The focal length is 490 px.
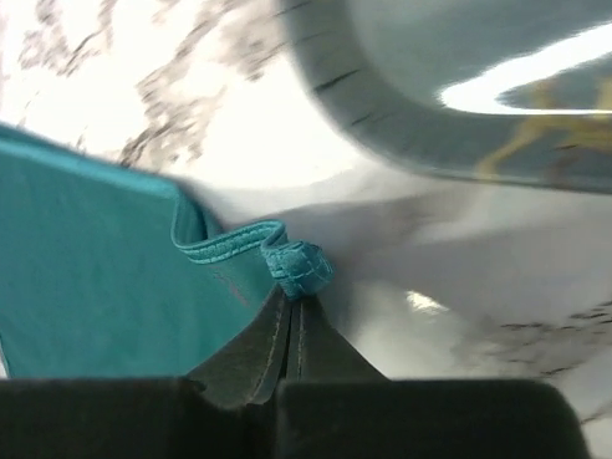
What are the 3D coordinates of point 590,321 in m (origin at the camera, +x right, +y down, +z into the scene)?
(0.068, 0.022, 0.114)

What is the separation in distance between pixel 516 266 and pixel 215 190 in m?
0.115

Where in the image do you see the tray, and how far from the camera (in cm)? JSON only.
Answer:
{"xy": [474, 92], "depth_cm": 11.2}

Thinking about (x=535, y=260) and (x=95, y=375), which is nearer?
(x=535, y=260)

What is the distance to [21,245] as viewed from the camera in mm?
357

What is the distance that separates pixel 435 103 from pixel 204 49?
92 millimetres

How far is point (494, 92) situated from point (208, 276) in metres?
0.141

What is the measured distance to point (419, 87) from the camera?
0.120 metres

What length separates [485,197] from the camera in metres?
0.122

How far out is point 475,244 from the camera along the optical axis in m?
0.127

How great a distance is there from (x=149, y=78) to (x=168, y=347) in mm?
135

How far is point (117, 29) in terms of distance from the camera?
20.3 centimetres

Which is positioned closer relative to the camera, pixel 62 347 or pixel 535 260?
pixel 535 260

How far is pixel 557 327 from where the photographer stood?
4.71 inches

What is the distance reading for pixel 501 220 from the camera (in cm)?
12.1

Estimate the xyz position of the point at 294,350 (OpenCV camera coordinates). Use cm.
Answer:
(-0.2, 2.3, 9.4)

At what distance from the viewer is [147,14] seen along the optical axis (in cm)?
18.7

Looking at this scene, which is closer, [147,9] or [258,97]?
[258,97]
